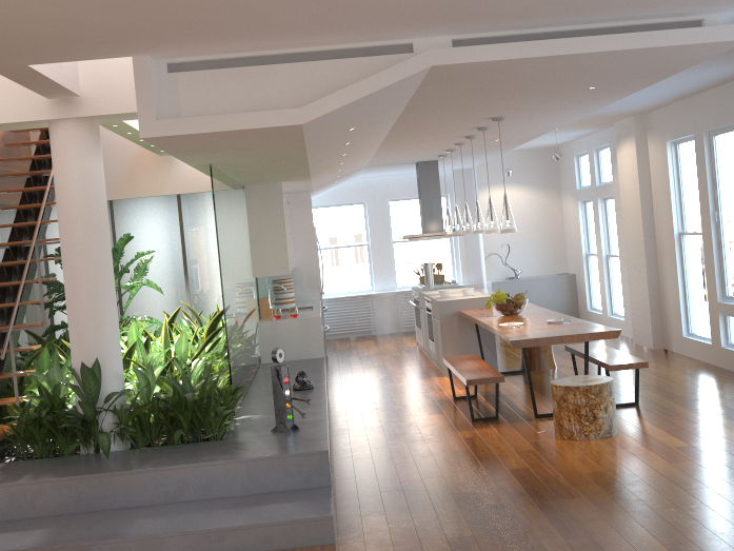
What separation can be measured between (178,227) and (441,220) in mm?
3667

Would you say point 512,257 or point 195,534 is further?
point 512,257

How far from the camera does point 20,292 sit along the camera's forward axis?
6806 mm

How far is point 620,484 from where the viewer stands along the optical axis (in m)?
5.66

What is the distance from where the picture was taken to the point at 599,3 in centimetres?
474

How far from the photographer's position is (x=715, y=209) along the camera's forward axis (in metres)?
9.13

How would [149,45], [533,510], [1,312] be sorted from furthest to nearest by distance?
[1,312] > [533,510] > [149,45]

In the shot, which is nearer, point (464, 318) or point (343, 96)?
point (343, 96)

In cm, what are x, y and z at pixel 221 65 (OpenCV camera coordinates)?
(-81, -117, 519)

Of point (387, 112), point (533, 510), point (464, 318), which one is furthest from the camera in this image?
point (464, 318)

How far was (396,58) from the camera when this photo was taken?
5197 mm

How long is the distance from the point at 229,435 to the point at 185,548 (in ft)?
4.49

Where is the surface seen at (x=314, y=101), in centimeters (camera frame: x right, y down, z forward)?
(-29, -97, 518)

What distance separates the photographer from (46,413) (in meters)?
6.25

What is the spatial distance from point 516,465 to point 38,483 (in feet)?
9.98

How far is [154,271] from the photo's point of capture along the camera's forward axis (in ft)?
34.4

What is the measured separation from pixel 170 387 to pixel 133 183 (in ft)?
14.4

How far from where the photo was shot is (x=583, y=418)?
6.80 metres

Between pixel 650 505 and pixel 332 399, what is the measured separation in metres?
4.69

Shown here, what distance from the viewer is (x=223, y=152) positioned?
6175 millimetres

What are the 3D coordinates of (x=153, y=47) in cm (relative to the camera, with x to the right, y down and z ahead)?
(-111, -118, 483)

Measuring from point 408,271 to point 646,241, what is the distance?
513cm

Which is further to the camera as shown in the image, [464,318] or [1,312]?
[464,318]
